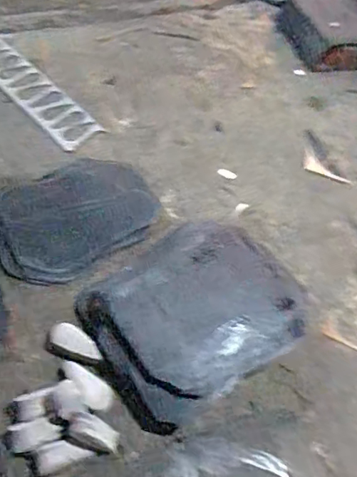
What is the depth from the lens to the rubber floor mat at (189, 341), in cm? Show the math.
Edges: (110, 384), (284, 267)
Actual size across the view ≈ 30.6 cm
Apparent size = √((284 − 110)² + (384 − 267)²) = 210 px
Focal length ≈ 520 px
Depth = focal length × actual size ÷ apparent size = 520 × 30.6 ÷ 210 = 75.8 cm
